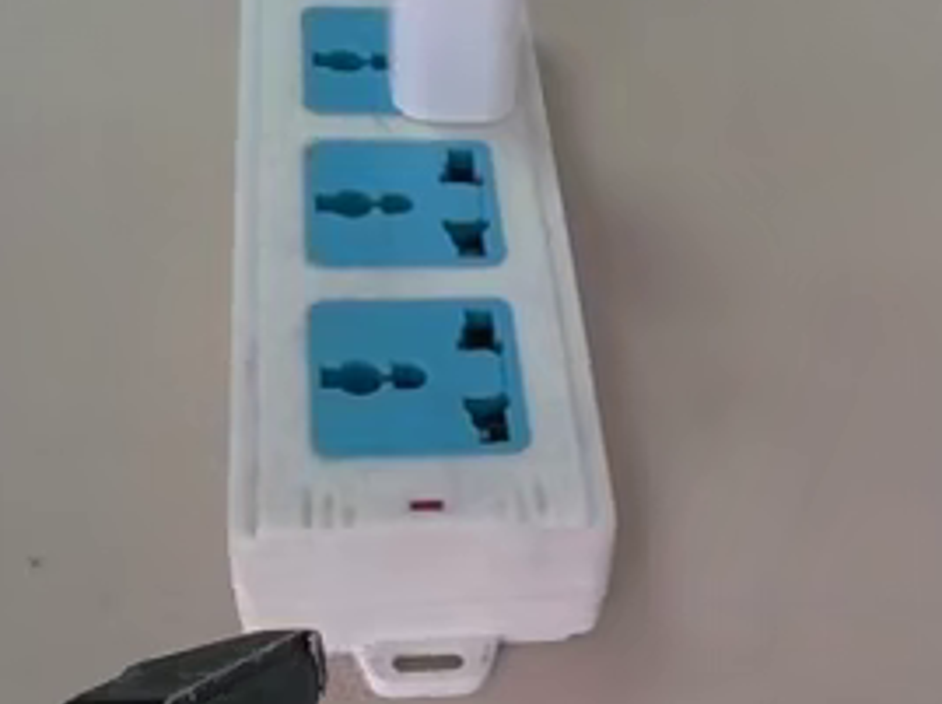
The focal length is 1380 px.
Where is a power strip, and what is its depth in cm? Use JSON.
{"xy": [418, 464], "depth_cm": 20.6}
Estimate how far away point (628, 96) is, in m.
0.327
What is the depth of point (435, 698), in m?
0.229
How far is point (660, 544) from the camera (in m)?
0.254
